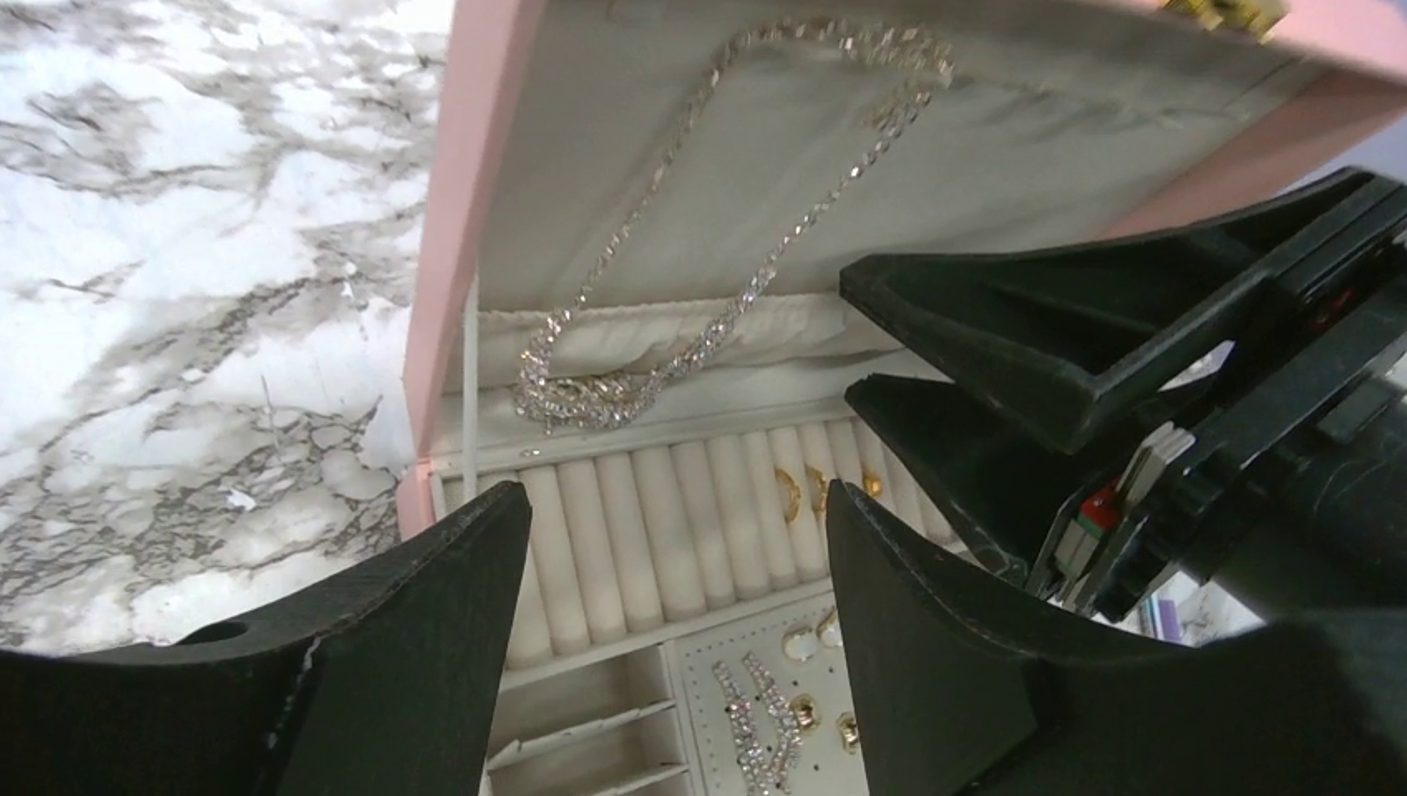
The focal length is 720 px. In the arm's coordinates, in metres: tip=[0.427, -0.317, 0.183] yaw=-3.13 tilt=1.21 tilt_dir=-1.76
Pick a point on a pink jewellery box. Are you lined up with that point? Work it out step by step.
Pink jewellery box: at (1115, 120)
Going straight down, the gripper lands at: (554, 538)
Gap right in the image ≈ 0.100 m
Gap up in the image ≈ 0.096 m
Image right, in the arm's axes = (cos(yaw), sin(yaw)) = (cos(-3.13), sin(-3.13)) = (-1.000, -0.012)
Image up, in the arm's axes = (-sin(yaw), cos(yaw)) = (0.012, -1.000)
Move = gap right × image right + gap up × image up = 0.100 × (-1.000, -0.012) + 0.096 × (0.012, -1.000) = (-0.099, -0.097) m
Target = tip + move = (0.427, -0.317) + (-0.099, -0.097) = (0.328, -0.414) m
Distance to move = √((-0.099)² + (-0.097)²) = 0.139 m
Lined up (within 0.02 m)? 0.139 ≥ 0.02, so no
